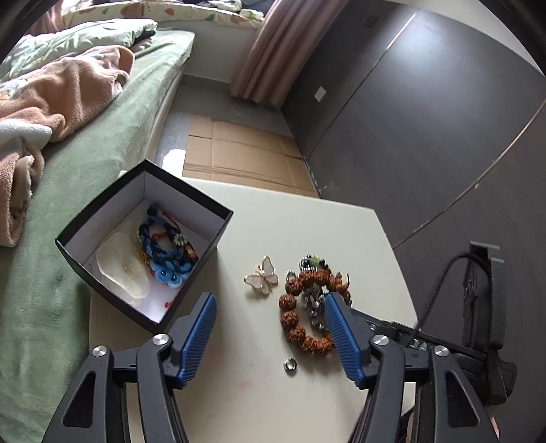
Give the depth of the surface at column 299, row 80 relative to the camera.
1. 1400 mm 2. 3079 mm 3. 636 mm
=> 1.
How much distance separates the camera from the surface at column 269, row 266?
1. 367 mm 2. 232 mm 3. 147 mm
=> 2.
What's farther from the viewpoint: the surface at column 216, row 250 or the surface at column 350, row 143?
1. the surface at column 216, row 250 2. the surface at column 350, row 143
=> 2.
